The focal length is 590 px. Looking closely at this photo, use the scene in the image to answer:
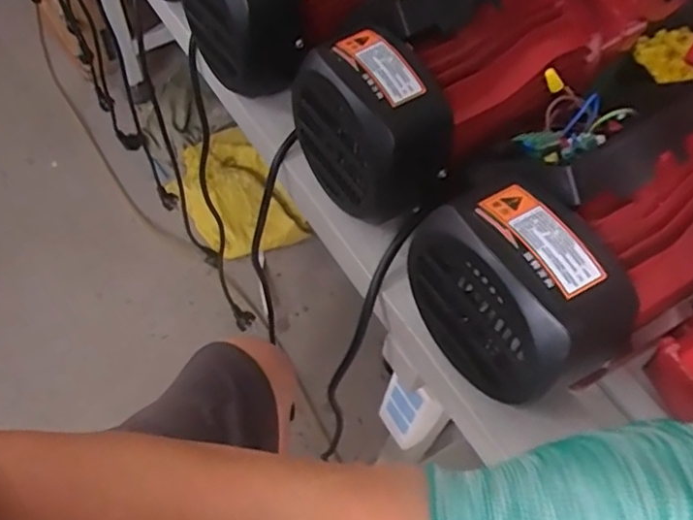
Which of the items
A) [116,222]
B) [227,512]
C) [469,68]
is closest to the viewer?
[227,512]

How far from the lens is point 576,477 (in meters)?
0.251

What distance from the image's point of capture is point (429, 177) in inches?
15.71

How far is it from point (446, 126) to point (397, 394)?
12.85 inches

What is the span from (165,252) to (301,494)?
44.62 inches

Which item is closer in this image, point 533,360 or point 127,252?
point 533,360

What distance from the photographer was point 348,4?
0.475 meters

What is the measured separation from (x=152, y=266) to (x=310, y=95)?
0.991 metres

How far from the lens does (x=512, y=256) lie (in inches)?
12.09

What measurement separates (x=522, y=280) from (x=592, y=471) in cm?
9.4

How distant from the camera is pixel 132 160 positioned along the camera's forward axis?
1.313 meters

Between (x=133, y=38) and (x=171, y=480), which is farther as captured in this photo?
(x=133, y=38)

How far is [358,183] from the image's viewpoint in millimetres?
406

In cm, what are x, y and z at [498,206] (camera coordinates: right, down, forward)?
(7.8, -2.8, 32.4)

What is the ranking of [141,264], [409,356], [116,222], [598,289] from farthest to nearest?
[116,222]
[141,264]
[409,356]
[598,289]

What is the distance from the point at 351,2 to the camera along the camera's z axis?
1.562 feet

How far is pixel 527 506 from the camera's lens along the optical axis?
250 millimetres

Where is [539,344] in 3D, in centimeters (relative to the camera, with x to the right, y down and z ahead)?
(9.4, 4.2, 30.8)

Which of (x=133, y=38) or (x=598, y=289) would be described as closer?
(x=598, y=289)

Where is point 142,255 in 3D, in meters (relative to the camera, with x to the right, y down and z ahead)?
(-0.472, -0.011, 1.323)

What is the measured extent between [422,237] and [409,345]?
114 millimetres

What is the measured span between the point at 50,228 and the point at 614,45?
4.715 feet

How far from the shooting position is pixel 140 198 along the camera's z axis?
1373 mm
